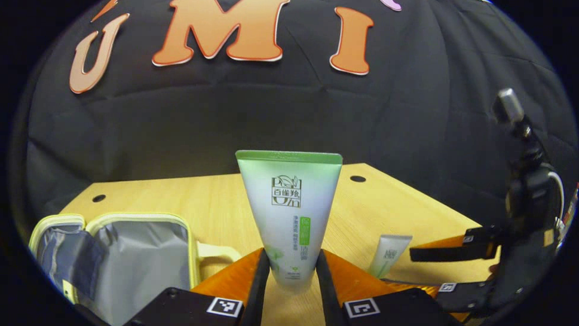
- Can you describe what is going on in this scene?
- A gripper with orange and black fingers is holding a white and green tube in front of a light wooden table. An open pouch with pale yellow trim sits on the left, and another gripper is near a smaller tube on the right. Behind the table is a dark cloth with orange letters on it.
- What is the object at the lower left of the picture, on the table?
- An open pouch with pale yellow trim
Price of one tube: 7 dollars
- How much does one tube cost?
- 7 dollars
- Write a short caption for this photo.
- A robot gripper holds up a white and green tube over a wooden table.
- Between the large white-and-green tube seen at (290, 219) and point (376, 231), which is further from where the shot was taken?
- Point (376, 231)
